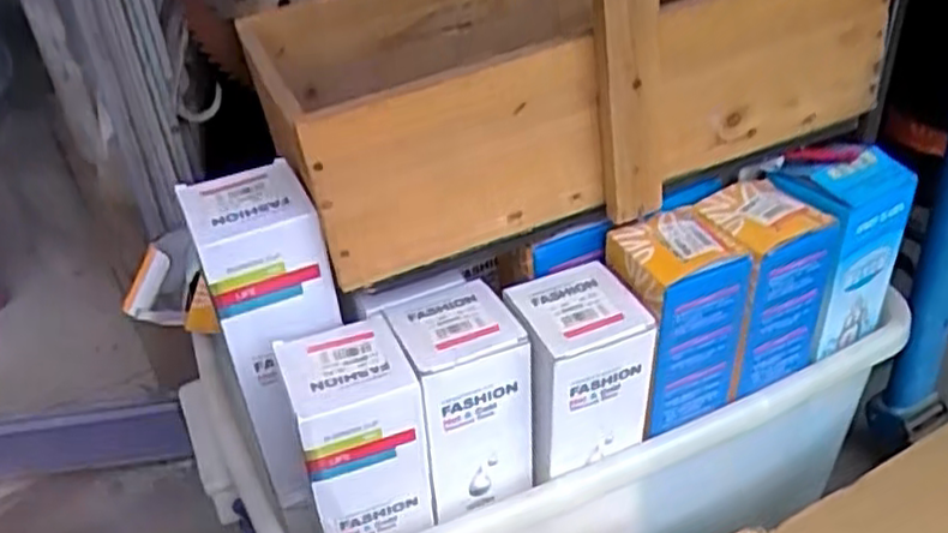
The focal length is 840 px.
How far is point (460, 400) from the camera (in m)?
0.56
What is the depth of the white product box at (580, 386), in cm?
59.9
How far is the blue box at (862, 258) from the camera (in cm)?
68.1
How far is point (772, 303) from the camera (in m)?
0.61
